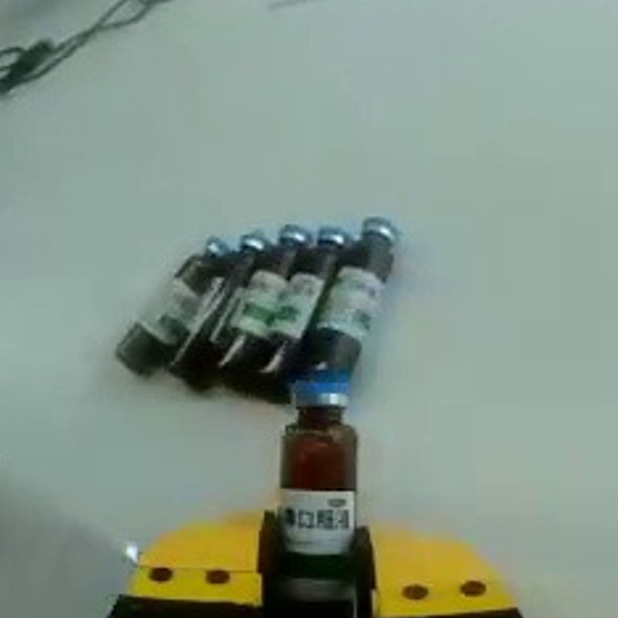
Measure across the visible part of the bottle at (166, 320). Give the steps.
True size: about 6.6 cm
Edges: (132, 367), (225, 242)
Apparent size = sqrt((225 - 132)^2 + (367 - 242)^2) = 156 px
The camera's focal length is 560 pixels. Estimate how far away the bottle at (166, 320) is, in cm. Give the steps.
Distance from the camera = focal length * true size / apparent size = 560 * 6.6 / 156 = 23.7 cm
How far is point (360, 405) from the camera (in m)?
0.187
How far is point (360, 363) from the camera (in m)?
0.197
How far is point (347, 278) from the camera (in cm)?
20.1
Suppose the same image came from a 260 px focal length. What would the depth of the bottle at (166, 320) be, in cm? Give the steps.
Distance from the camera = focal length * true size / apparent size = 260 * 6.6 / 156 = 11.0 cm
